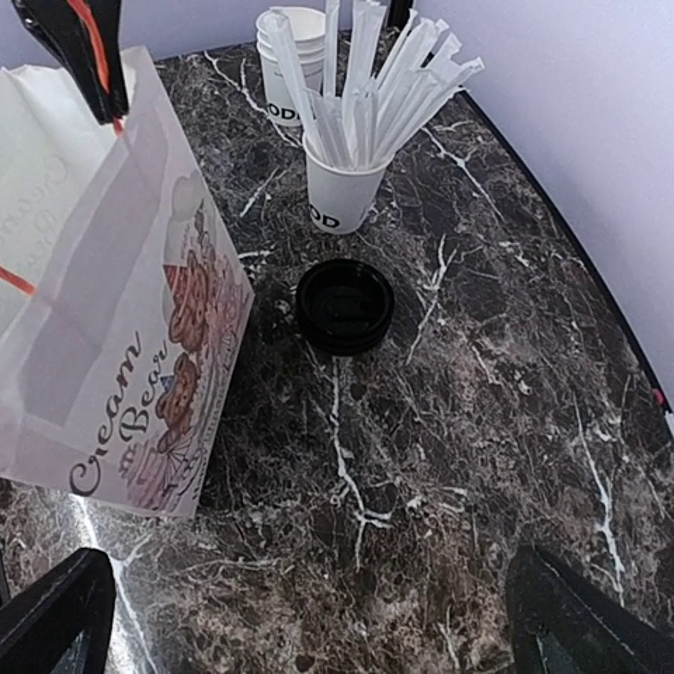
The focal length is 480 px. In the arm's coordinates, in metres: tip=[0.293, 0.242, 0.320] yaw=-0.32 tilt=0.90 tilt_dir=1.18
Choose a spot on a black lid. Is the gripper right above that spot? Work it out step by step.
Black lid: pixel (344, 298)
Spot straight below the gripper: (279, 562)
Error right in the image ~ 0.055 m
Error up in the image ~ 0.236 m
Image right, in the arm's axes = (cos(yaw), sin(yaw)) = (cos(-0.32), sin(-0.32)) = (0.949, -0.315)
Image up, in the arm's axes = (-sin(yaw), cos(yaw)) = (0.315, 0.949)
Move = error right * image right + error up * image up = 0.055 * (0.949, -0.315) + 0.236 * (0.315, 0.949) = (0.127, 0.207) m
Target = tip + move = (0.293, 0.242) + (0.127, 0.207) = (0.420, 0.449) m
Length of the move = sqrt(0.127**2 + 0.207**2) = 0.243 m
Lined up (within 0.02 m)? 0.243 >= 0.02, so no
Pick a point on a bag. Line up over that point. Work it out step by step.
Bag: pixel (83, 386)
Spot straight below the gripper: (279, 562)
Error right in the image ~ -0.089 m
Error up in the image ~ 0.069 m
Image right, in the arm's axes = (cos(yaw), sin(yaw)) = (cos(-0.32), sin(-0.32)) = (0.949, -0.315)
Image up, in the arm's axes = (-sin(yaw), cos(yaw)) = (0.315, 0.949)
Move = error right * image right + error up * image up = -0.089 * (0.949, -0.315) + 0.069 * (0.315, 0.949) = (-0.063, 0.094) m
Target = tip + move = (0.293, 0.242) + (-0.063, 0.094) = (0.230, 0.336) m
Length of the move = sqrt((-0.063)**2 + 0.094**2) = 0.113 m
Lined up already (within 0.02 m)? 0.113 >= 0.02, so no
